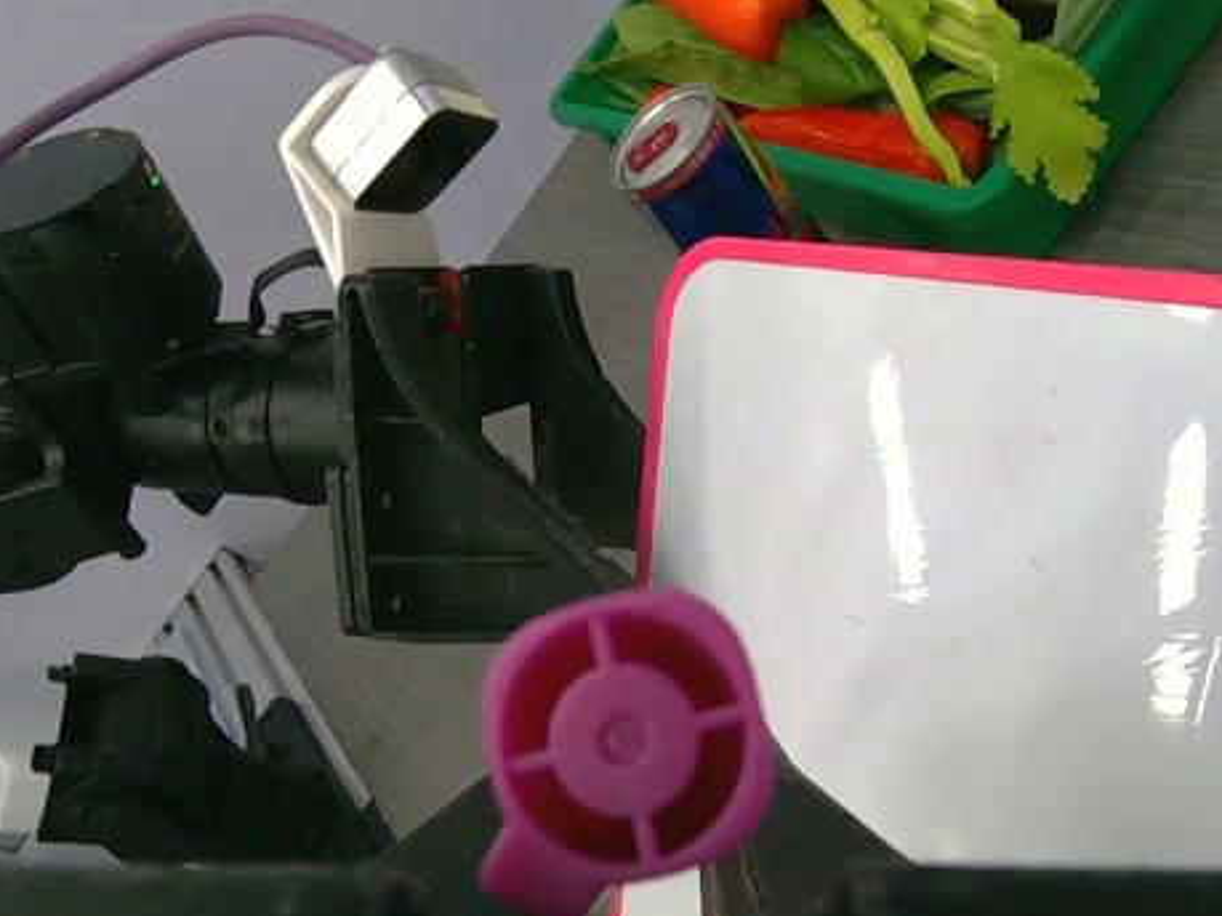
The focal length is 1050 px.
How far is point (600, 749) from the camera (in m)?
0.063
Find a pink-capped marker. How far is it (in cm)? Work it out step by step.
Pixel: (629, 752)
Opposite edges: (626, 592), (626, 880)
Size in the image = 880 - 592 = 288 px
True size ≈ 1.8 cm
Distance from the camera = focal length · true size / size in the image = 1050 · 1.8 / 288 = 6.6 cm
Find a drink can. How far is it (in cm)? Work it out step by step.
Pixel: (688, 166)
Opposite edges: (663, 230), (759, 150)
Size in the image = √((759 - 663)² + (230 - 150)²) = 125 px
True size ≈ 4.9 cm
Distance from the camera = focal length · true size / size in the image = 1050 · 4.9 / 125 = 41.2 cm
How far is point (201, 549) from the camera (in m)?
0.793
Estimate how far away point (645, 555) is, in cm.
32.1
